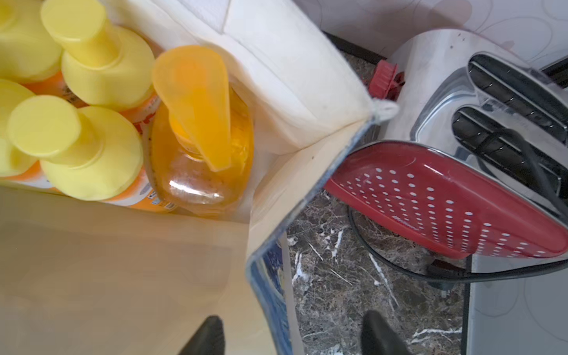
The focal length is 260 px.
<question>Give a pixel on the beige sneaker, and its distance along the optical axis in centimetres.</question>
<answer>No beige sneaker in this image</answer>
<question>Point to an orange pump.</question>
<answer>[202, 139]</answer>
<question>Range to the spot at [308, 137], in centimetres?</question>
<answer>13.5</answer>
